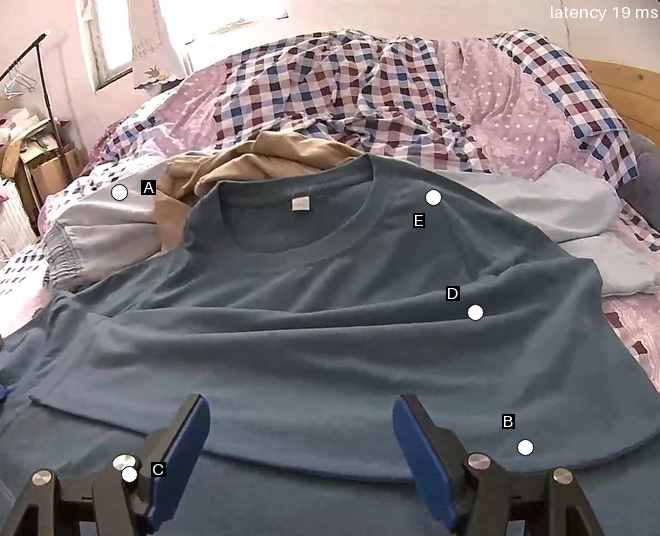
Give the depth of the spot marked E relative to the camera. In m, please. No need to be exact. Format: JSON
{"value_m": 0.27}
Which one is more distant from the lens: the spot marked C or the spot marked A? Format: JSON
{"value": "spot marked A"}
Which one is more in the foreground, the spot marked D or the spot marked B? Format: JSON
{"value": "spot marked B"}
